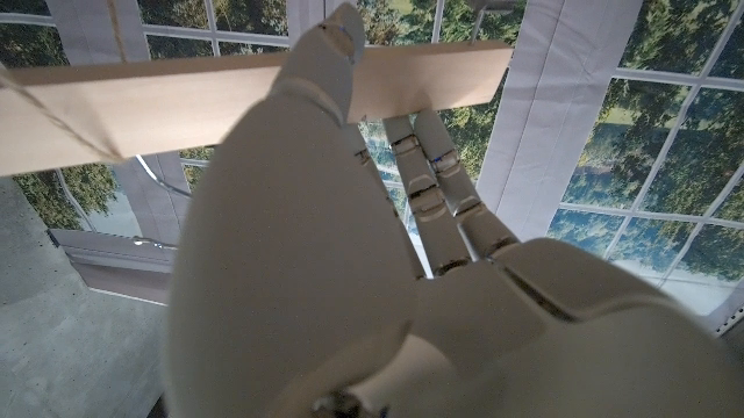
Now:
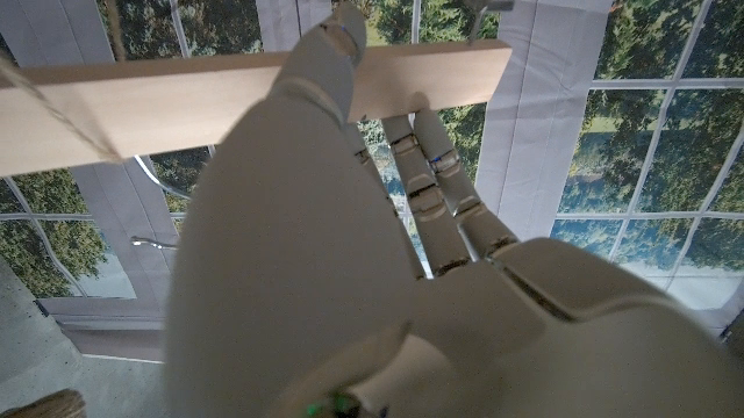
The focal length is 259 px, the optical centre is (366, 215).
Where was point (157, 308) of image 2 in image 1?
[162, 252]
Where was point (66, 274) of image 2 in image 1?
[77, 208]
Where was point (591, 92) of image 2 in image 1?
[613, 80]
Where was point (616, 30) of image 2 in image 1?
[650, 16]
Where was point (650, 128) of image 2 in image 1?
[667, 125]
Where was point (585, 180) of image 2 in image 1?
[593, 172]
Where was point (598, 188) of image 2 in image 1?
[605, 182]
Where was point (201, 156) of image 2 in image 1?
hidden
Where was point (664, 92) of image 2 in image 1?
[688, 89]
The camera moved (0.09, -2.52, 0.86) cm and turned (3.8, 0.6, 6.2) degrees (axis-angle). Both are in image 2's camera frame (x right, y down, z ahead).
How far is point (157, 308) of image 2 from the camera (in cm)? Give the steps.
In image 1: (162, 252)
Lens distortion: small, but non-square pixels can throw off triangulation
Depth by eye ≈ 61.1 cm
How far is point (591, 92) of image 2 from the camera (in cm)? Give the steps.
In image 1: (613, 80)
Lens distortion: small, but non-square pixels can throw off triangulation
Depth by eye ≈ 39.7 cm
